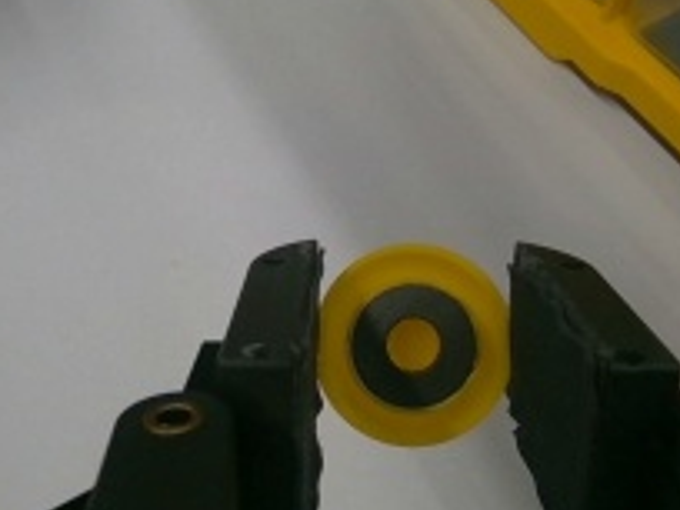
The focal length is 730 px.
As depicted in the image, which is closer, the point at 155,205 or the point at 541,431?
the point at 541,431

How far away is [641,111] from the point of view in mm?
258

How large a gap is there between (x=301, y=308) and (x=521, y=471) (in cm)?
15.1

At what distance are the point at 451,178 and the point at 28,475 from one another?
0.549 feet

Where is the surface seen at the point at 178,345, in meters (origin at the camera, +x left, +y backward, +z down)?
(0.051, -0.232, 0.029)

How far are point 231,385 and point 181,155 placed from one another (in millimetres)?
211

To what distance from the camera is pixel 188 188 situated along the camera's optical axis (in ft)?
0.86

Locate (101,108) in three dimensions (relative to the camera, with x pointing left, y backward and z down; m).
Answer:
(0.093, -0.283, -0.057)

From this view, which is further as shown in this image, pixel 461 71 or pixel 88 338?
pixel 461 71

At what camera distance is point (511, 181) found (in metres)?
0.26

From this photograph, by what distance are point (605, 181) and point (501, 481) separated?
0.375ft

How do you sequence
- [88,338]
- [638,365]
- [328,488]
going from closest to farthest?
[638,365]
[328,488]
[88,338]

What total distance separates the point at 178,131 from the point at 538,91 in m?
0.14

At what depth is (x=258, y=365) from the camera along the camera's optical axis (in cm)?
7.0

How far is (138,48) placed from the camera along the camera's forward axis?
0.979 feet

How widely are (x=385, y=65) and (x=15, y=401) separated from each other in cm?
18.1

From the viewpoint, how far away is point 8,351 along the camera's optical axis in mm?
233

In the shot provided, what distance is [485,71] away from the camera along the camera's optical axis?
28.5 centimetres

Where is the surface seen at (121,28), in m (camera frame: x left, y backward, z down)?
(0.092, -0.305, -0.096)

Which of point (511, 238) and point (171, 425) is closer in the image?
point (171, 425)

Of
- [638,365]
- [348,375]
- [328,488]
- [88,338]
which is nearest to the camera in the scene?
[638,365]

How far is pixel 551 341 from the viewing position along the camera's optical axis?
7.6 cm

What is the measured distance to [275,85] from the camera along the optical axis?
0.28m
